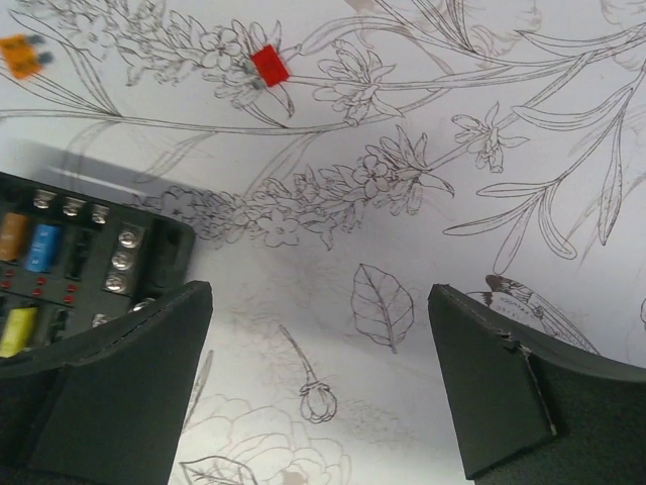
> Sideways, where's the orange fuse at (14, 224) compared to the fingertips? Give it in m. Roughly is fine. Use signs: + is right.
-0.12
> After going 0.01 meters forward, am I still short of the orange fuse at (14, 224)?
yes
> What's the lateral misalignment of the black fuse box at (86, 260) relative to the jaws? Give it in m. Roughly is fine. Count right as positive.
-0.10
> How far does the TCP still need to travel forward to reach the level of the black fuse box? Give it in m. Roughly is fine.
0.02
